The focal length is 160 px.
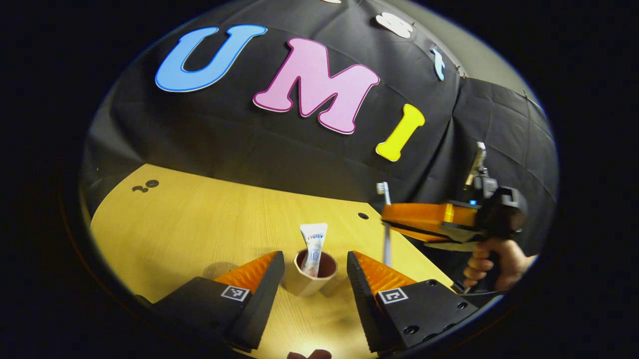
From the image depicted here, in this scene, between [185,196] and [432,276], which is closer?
[185,196]

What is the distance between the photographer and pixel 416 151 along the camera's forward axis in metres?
0.672

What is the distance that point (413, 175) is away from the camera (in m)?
0.765

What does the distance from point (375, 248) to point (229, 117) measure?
67.0 cm

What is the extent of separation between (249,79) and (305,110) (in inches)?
8.52

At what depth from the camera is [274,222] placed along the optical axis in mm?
436

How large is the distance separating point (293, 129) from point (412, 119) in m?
0.514

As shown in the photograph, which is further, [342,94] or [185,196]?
[342,94]

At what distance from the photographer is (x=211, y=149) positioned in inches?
17.32

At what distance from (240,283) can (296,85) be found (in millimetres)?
527

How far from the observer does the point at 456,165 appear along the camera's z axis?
2.263 feet

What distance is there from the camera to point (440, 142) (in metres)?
0.689

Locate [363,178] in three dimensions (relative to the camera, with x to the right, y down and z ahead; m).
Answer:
(0.195, -0.030, 0.689)

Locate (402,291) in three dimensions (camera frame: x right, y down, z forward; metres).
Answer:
(0.049, 0.073, 0.064)

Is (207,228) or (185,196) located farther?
(185,196)

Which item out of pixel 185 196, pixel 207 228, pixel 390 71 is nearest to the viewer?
pixel 207 228

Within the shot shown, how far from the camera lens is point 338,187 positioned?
687 millimetres

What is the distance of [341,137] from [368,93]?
0.218 meters

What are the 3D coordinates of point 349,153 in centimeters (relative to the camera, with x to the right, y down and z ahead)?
(11.8, -13.6, 60.0)

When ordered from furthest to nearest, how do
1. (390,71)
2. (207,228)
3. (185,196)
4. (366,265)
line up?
(390,71), (185,196), (207,228), (366,265)

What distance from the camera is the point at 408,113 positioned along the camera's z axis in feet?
1.777

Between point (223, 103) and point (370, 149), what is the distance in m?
0.570

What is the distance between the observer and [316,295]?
0.269 m
